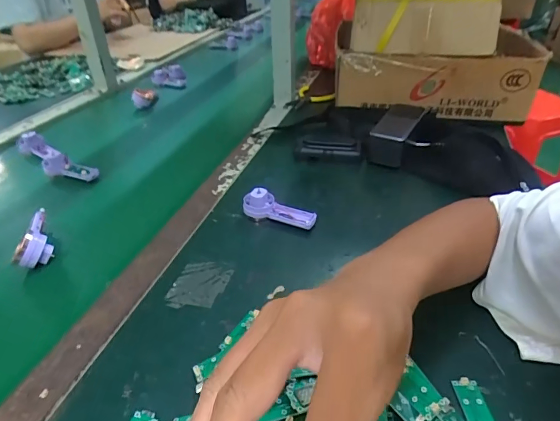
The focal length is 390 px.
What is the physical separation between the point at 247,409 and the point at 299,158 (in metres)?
0.48

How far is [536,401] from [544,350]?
4.7 cm

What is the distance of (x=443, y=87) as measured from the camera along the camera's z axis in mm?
671

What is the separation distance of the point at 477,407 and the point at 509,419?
23 mm

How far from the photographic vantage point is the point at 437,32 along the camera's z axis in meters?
0.67

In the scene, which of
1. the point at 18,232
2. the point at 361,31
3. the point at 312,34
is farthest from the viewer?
the point at 312,34

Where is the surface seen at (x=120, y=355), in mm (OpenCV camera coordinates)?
(-135, 123, 333)

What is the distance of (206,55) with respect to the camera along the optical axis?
119.5cm

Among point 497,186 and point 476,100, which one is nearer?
point 497,186

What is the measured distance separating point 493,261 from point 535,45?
0.53m

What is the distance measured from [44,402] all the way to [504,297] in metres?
0.38

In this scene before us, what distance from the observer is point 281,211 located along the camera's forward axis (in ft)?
1.60

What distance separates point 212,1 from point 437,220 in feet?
5.04

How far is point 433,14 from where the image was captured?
0.60 m

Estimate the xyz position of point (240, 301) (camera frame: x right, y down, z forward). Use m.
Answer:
(-0.038, 0.088, 0.382)

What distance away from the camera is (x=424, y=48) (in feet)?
2.31

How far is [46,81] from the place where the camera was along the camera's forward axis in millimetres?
917

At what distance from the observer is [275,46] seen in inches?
28.99

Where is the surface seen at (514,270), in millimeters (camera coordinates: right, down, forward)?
(193, 49, 322)

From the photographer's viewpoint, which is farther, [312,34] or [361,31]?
[312,34]

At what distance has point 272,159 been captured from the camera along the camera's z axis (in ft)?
2.02

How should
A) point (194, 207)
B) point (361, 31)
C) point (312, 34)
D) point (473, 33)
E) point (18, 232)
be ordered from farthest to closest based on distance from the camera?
point (312, 34), point (473, 33), point (361, 31), point (18, 232), point (194, 207)

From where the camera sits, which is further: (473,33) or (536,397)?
(473,33)
